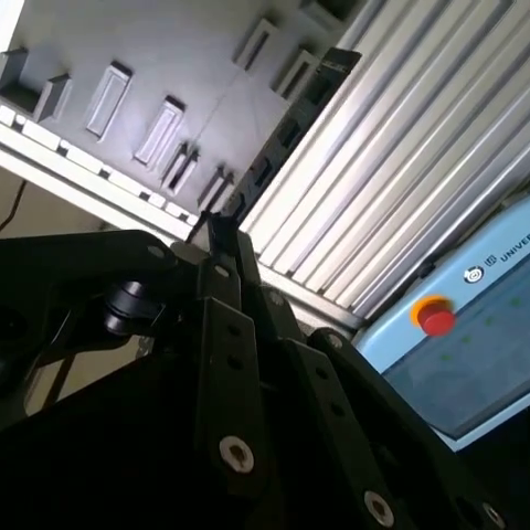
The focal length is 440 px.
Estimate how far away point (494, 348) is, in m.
0.433
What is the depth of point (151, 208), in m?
0.396
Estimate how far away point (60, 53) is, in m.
0.327
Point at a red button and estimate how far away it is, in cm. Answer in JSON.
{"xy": [436, 319], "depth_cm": 38.1}
